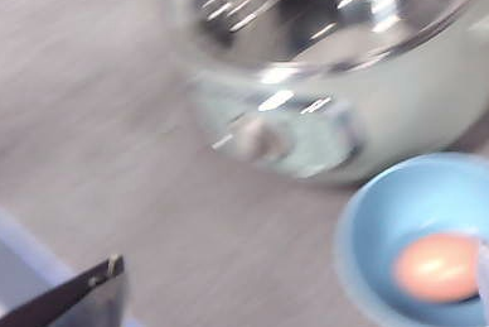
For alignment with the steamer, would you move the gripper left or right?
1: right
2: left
1
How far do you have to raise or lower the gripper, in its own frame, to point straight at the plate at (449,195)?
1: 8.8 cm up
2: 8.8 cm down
2
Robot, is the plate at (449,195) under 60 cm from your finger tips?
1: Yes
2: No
1
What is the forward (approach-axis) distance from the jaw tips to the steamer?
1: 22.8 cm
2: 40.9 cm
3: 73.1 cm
2
